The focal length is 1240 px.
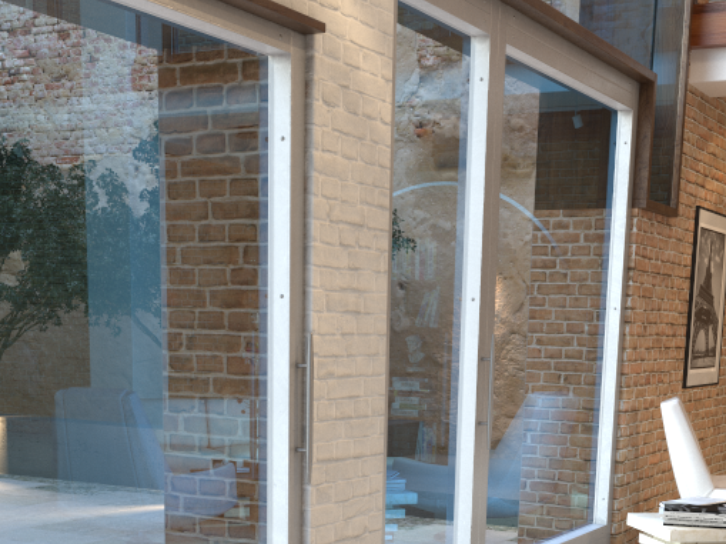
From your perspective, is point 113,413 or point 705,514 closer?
point 113,413

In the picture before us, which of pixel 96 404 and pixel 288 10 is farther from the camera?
pixel 288 10

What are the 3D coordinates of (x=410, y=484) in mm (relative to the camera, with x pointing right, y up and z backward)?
(196, -868, -5170)

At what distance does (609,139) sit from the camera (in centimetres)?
724

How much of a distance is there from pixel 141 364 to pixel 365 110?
141 cm

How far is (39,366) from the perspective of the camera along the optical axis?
10.9ft

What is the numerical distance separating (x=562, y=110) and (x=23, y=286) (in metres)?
3.89

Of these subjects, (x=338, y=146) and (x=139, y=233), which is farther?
(x=338, y=146)

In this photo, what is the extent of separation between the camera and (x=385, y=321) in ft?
15.6

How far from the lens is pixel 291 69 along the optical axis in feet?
14.1

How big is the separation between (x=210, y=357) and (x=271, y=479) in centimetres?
54

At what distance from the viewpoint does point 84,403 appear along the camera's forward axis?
3.46 meters

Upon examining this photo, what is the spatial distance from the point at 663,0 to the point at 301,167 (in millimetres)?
3954

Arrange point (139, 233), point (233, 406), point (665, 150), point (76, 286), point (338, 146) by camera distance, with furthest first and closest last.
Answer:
point (665, 150) → point (338, 146) → point (233, 406) → point (139, 233) → point (76, 286)

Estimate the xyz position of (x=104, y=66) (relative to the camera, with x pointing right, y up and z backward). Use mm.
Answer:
(-688, 525, -3590)

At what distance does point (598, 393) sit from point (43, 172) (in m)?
4.55

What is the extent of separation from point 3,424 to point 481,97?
120 inches

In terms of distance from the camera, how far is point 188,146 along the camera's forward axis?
12.8 ft

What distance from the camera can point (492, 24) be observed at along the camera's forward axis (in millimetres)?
5668

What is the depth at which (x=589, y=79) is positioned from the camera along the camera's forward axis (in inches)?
265

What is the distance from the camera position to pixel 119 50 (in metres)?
3.65

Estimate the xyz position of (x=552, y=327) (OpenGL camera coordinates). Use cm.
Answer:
(98, -28, -657)

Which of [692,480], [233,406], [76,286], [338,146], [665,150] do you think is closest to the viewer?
[76,286]
